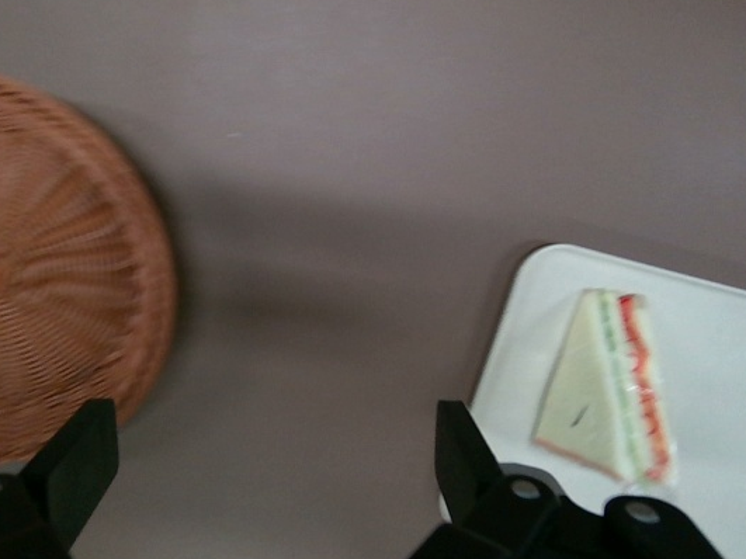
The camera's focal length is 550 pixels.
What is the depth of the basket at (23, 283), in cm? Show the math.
True size ≈ 27.4 cm
Opposite edges: (21, 84), (21, 458)
Apparent size = 458 − 84 = 374 px
Distance from the camera = focal length × true size ÷ apparent size = 550 × 27.4 ÷ 374 = 40.3 cm
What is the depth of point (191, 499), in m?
0.474
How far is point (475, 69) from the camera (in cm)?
41.0
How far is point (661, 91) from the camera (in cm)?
41.7
